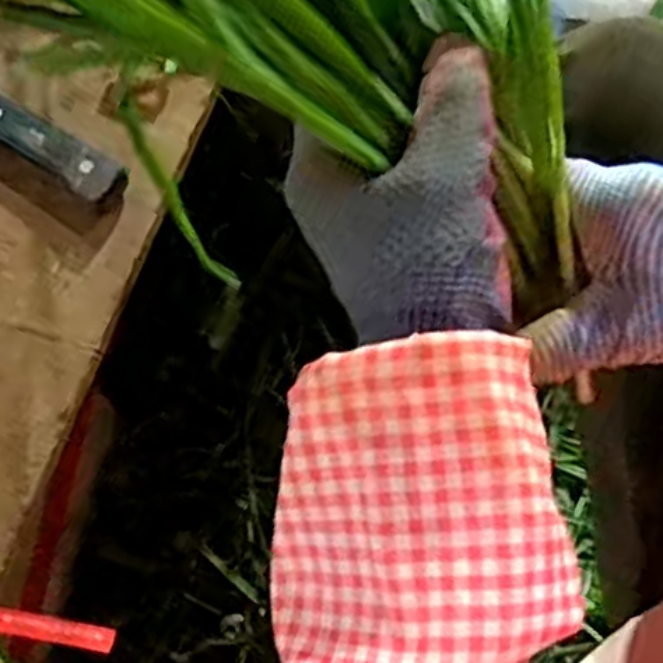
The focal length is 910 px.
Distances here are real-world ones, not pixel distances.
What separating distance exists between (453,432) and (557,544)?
2.00 inches

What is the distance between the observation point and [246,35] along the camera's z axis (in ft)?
0.885

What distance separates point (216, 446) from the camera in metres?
0.732

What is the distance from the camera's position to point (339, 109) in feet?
0.962

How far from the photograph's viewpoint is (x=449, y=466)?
0.940 feet

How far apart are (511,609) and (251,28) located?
0.626ft

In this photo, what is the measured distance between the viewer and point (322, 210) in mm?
319

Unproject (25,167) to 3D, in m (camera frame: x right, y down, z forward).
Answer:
(-0.170, -0.090, 0.519)

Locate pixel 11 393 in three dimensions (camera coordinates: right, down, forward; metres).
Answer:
(-0.167, 0.034, 0.480)

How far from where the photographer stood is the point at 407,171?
0.299m

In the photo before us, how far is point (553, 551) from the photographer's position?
288 millimetres

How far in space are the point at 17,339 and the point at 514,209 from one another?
27.7 centimetres

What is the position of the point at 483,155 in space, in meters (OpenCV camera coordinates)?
(0.050, -0.057, 0.303)

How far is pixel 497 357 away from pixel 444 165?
2.56 inches

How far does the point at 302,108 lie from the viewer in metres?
0.280

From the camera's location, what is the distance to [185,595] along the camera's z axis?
27.26 inches
